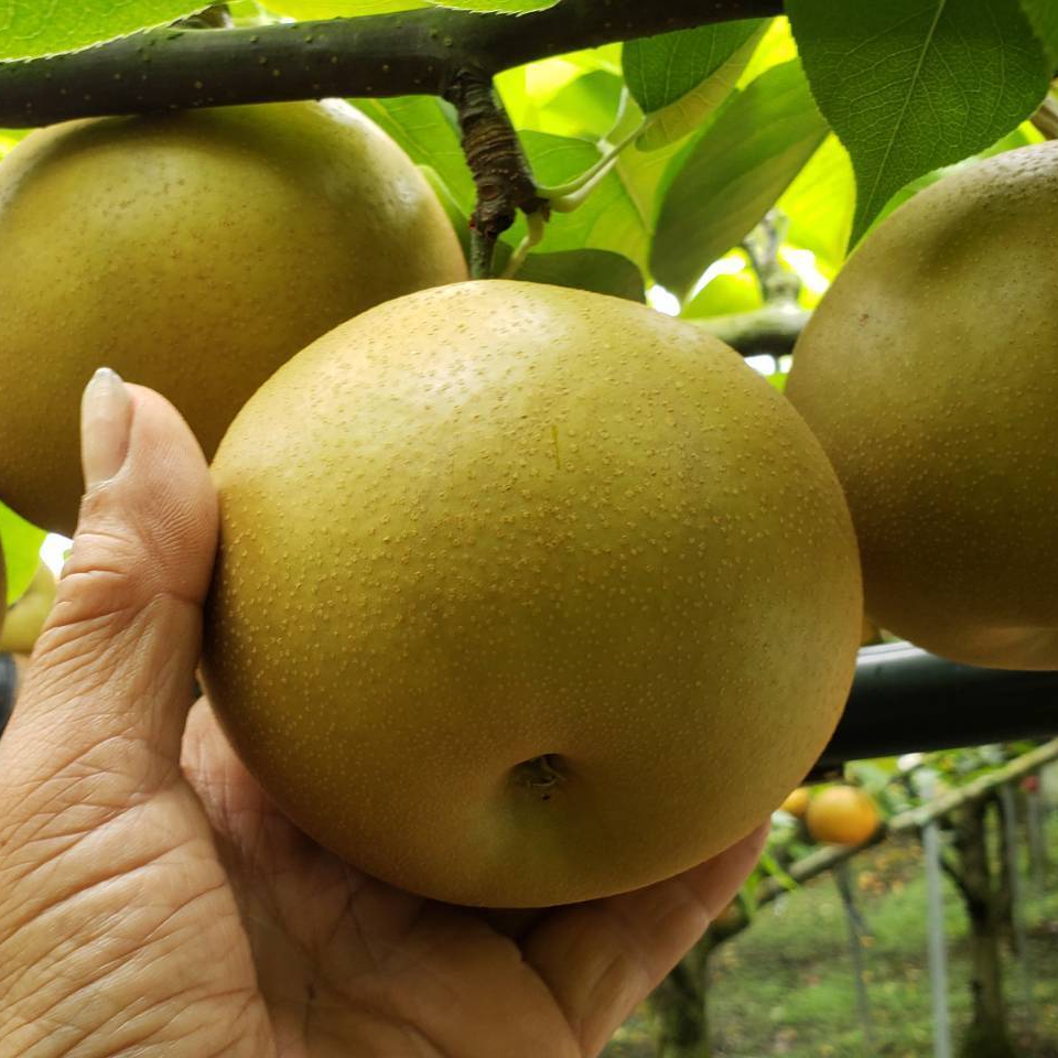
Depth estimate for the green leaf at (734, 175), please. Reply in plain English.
The camera is 13.5 inches from the green leaf at (734, 175).
